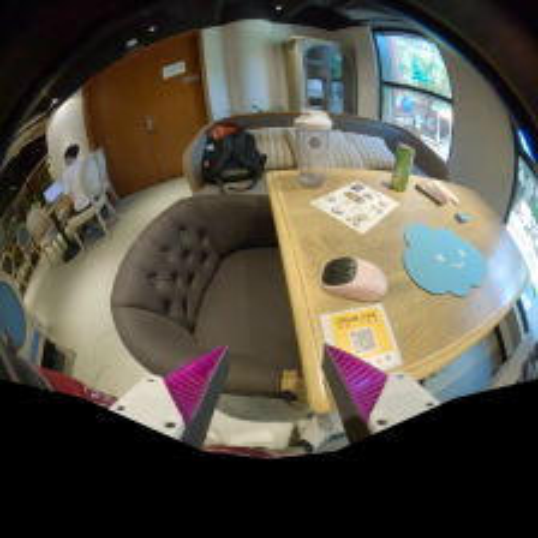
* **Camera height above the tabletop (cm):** 26.6
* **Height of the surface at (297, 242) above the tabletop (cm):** 0.0
